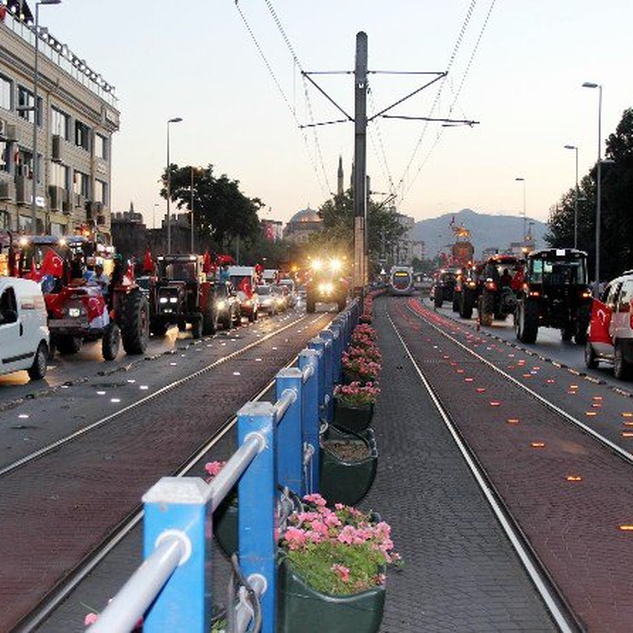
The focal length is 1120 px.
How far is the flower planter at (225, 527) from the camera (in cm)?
528.9
